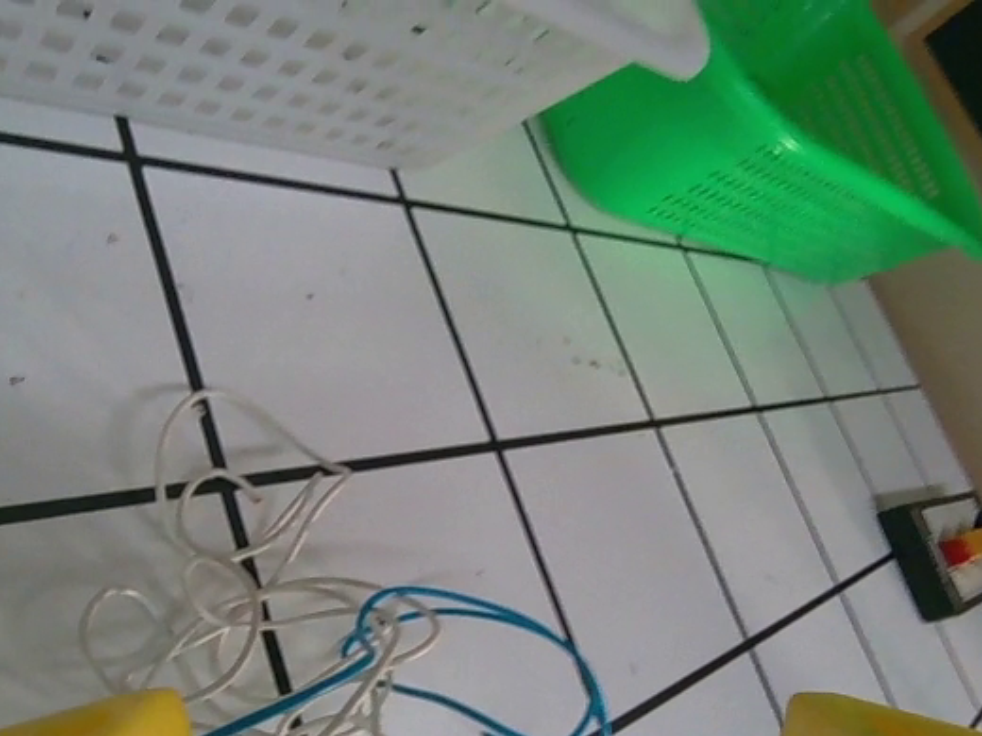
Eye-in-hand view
1. Should the green basket at <805, 159> be moved right or left so that it lands in the horizontal middle of the photo?
left
2. Getting the green basket at <805, 159> to the white basket at <389, 83> means moving it which way on screen, right or left?
left
